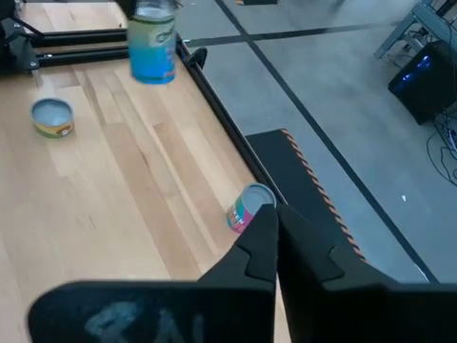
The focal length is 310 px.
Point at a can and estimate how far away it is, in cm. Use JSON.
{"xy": [256, 195], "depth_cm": 53.3}
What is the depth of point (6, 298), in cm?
40.5
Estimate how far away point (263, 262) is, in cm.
6.5
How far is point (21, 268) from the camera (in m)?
0.428
